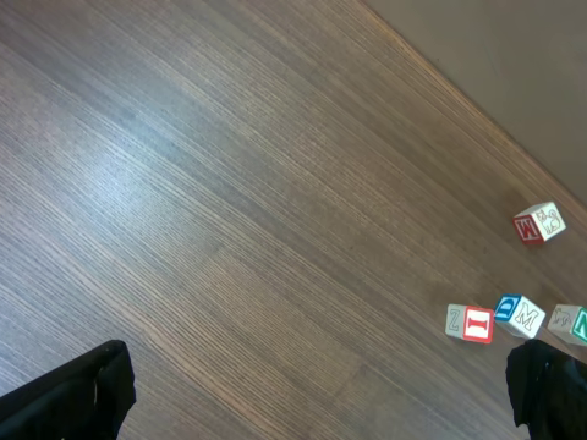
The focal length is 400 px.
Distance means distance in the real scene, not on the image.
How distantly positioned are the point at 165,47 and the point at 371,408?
14.90 inches

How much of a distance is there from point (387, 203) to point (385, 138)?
66 millimetres

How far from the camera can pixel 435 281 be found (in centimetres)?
37.4

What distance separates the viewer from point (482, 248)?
386 millimetres

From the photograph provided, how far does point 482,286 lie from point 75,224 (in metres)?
0.37

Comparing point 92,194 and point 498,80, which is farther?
point 498,80

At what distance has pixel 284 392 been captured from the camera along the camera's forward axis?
343 millimetres

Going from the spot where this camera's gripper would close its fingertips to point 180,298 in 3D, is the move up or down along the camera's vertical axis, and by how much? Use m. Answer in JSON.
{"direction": "down", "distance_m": 0.033}

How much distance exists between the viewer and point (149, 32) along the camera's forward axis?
37.4cm

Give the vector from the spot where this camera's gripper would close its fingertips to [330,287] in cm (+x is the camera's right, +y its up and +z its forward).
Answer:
(2.7, -2.8, 26.6)

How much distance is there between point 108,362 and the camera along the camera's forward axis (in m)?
0.09

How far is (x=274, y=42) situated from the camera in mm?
389

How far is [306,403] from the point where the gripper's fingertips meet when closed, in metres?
0.28

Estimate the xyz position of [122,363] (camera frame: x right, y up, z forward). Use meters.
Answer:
(-0.039, -0.033, 0.096)

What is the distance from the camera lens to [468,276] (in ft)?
1.25

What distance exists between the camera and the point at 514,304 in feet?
1.16

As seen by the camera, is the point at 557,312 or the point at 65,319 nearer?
the point at 65,319

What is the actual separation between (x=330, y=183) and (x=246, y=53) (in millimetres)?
149

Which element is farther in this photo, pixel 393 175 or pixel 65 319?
pixel 393 175

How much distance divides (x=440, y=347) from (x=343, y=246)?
0.14 meters

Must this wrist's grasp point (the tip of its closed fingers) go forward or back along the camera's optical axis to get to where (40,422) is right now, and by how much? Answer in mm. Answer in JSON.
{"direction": "back", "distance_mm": 25}

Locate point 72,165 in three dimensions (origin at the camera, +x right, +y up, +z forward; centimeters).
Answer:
(-18.4, 4.6, 34.8)

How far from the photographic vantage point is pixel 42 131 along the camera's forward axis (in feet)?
1.15

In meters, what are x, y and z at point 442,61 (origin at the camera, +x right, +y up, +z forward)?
(0.155, 0.165, 0.400)

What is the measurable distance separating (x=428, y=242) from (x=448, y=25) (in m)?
0.21
